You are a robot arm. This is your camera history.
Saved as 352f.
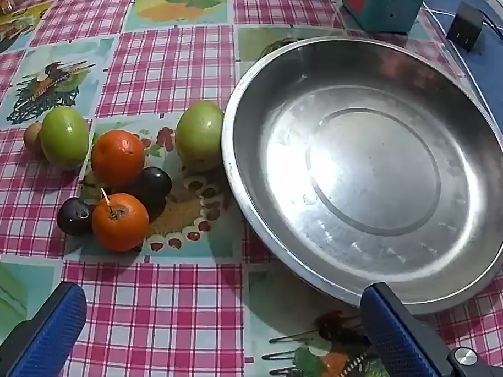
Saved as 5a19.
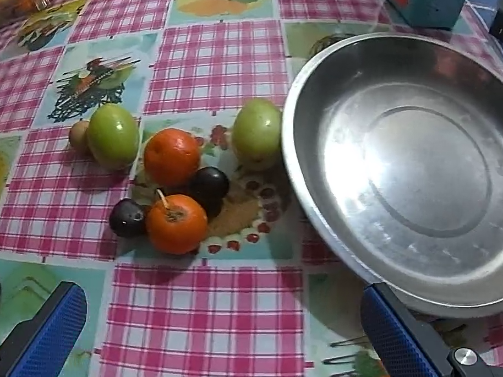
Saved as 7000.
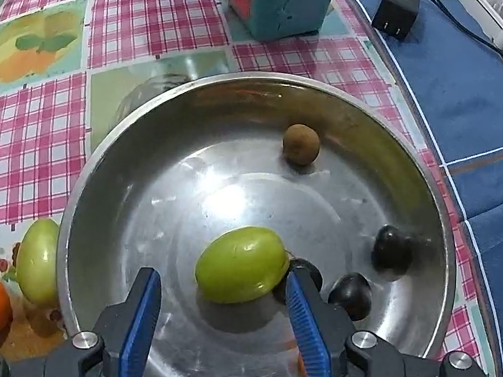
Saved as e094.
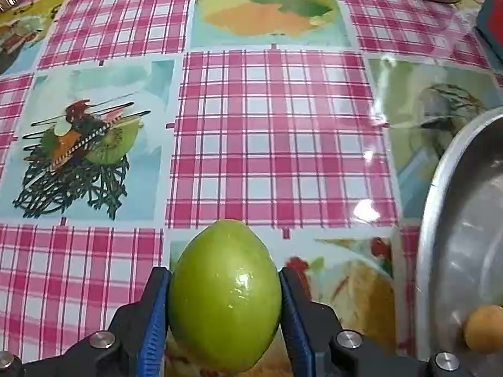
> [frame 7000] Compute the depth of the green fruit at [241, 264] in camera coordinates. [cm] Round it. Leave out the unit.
17
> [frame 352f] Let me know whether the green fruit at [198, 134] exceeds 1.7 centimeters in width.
yes
